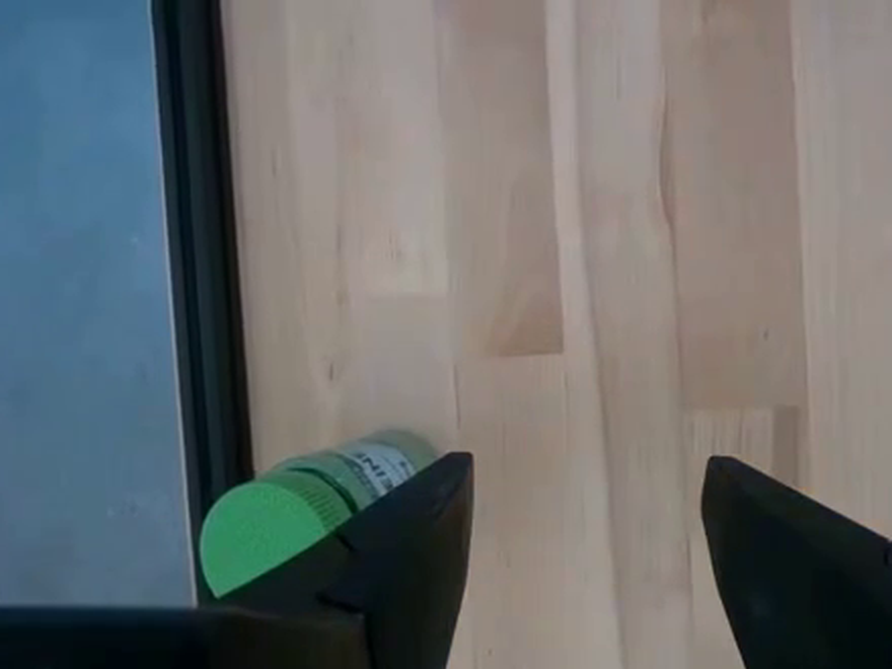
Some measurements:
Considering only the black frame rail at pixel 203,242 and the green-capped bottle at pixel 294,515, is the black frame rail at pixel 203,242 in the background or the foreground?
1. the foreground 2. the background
2
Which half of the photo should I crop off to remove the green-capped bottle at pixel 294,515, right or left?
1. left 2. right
1
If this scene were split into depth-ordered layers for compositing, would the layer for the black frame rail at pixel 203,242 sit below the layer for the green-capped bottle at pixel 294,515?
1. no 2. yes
2
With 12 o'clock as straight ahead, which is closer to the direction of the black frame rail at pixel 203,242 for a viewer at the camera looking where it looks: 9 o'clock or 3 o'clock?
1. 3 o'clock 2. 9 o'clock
2
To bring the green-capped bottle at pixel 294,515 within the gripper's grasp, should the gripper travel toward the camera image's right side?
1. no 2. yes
1
